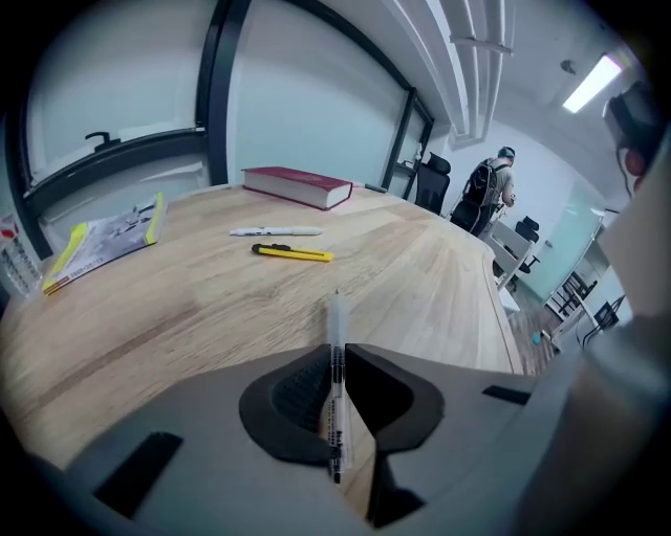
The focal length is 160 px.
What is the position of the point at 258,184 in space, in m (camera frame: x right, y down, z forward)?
(-0.209, -0.221, 0.369)

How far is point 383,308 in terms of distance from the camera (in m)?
0.160

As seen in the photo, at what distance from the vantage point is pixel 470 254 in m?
0.351

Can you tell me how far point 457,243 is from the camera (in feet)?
1.282

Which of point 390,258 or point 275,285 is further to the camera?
point 390,258

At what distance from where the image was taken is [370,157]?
137.4 centimetres

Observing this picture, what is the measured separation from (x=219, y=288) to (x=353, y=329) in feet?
0.452

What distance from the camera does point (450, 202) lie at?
2757 mm

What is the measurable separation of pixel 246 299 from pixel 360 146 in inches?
61.26

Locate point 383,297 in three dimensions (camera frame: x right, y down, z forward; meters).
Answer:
(0.053, 0.035, 0.172)

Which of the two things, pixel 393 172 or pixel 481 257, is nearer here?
pixel 481 257

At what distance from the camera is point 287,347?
0.367 ft

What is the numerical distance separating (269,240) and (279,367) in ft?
0.611

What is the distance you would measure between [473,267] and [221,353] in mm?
450

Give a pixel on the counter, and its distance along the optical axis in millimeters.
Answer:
(210,303), 122 millimeters

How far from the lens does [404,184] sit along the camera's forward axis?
2292 millimetres

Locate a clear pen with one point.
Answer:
(336, 319)

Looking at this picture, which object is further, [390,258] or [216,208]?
[216,208]

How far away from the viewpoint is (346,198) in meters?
0.447
